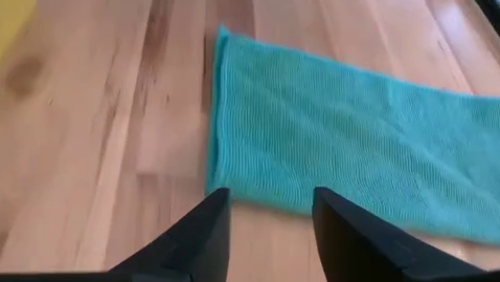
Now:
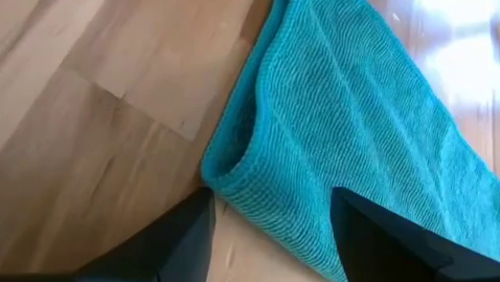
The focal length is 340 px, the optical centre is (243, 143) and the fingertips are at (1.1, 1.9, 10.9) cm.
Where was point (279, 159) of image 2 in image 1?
[243, 163]
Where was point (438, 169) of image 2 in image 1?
[393, 115]
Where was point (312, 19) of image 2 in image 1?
[239, 77]
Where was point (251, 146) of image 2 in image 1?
[219, 165]
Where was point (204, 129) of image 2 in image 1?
[201, 168]
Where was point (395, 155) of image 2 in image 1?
[343, 124]
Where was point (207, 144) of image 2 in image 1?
[206, 174]
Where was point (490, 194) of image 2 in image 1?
[464, 110]
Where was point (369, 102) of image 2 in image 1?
[308, 102]
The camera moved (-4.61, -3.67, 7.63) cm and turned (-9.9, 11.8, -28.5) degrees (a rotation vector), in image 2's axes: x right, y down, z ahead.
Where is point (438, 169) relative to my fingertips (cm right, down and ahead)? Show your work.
Same point in image 1: (393, 115)
Lens distortion: small
Corrected for the turn = (393, 115) rotated by (9.9, -11.8, 28.5) degrees = (328, 116)
Disparity in x = 328 - 438 = -110 px
Pixels from centre = 328 - 243 = 85 px
Depth = (focal length * move right - pixels from centre * move ahead) / disparity = (340 * (-4.61) - 85 * 7.63) / (-110) = (-1567.4 - 648.55) / (-110) = -2215.95 / (-110) = 20.1 cm
Right of the camera = (x - centre x) * depth / focal length = (438 - 243) * 20.1 / 340 = 11.5 cm
Down from the camera = (y - centre y) * depth / focal length = (169 - 143) * 20.1 / 340 = 1.5 cm
Offset = (right, down, depth) - fingertips = (11.5, 1.5, 20.1) - (1.1, 1.9, 10.9) = (10.4, -0.4, 9.2) cm
If I closed now, would that point be between the fingertips? no
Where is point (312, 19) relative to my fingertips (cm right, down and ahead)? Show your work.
Same point in image 1: (239, 77)
Lens distortion: small
Corrected for the turn = (239, 77) rotated by (9.9, -11.8, 28.5) degrees = (218, 3)
Disparity in x = 218 - 312 = -94 px
Pixels from centre = 218 - 243 = -25 px
Depth = (focal length * move right - pixels from centre * move ahead) / disparity = (340 * (-4.61) - (-25) * 7.63) / (-94) = (-1567.4 - (-190.75)) / (-94) = -1376.65 / (-94) = 14.6 cm
Right of the camera = (x - centre x) * depth / focal length = (312 - 243) * 14.6 / 340 = 3.0 cm
Down from the camera = (y - centre y) * depth / focal length = (19 - 143) * 14.6 / 340 = -5.3 cm
Offset = (right, down, depth) - fingertips = (3.0, -5.3, 14.6) - (1.1, 1.9, 10.9) = (1.9, -7.2, 3.7) cm
If I closed now, would that point be between the fingertips? no
